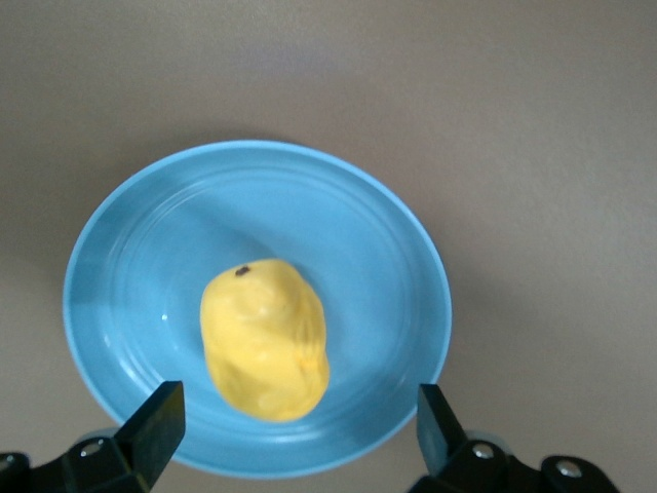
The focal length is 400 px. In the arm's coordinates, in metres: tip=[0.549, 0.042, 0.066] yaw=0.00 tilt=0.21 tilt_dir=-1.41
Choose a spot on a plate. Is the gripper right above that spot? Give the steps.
Plate: at (213, 207)
Where the gripper would land: (305, 365)
Gap right in the picture ≈ -0.046 m
Gap up in the picture ≈ 0.065 m
Picture right, in the arm's axes = (cos(yaw), sin(yaw)) = (cos(0.00), sin(0.00)) = (1.000, 0.000)
Picture up, in the arm's axes = (-sin(yaw), cos(yaw)) = (0.000, 1.000)
Move = gap right · picture right + gap up · picture up = -0.046 · (1.000, 0.000) + 0.065 · (0.000, 1.000) = (-0.046, 0.065) m
Goal = tip + move = (0.549, 0.042) + (-0.046, 0.065) = (0.503, 0.107) m
Length of the move = √((-0.046)² + 0.065²) = 0.080 m
Lined up (within 0.02 m)? 0.080 ≥ 0.02, so no
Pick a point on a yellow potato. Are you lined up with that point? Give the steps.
Yellow potato: at (263, 328)
Where the gripper would land: (305, 365)
Gap right in the picture ≈ -0.018 m
Gap up in the picture ≈ 0.020 m
Picture right, in the arm's axes = (cos(yaw), sin(yaw)) = (cos(0.00), sin(0.00)) = (1.000, 0.000)
Picture up, in the arm's axes = (-sin(yaw), cos(yaw)) = (0.000, 1.000)
Move = gap right · picture right + gap up · picture up = -0.018 · (1.000, 0.000) + 0.020 · (0.000, 1.000) = (-0.018, 0.020) m
Goal = tip + move = (0.549, 0.042) + (-0.018, 0.020) = (0.531, 0.062) m
Length of the move = √((-0.018)² + 0.020²) = 0.027 m
Lined up (within 0.02 m)? 0.027 ≥ 0.02, so no
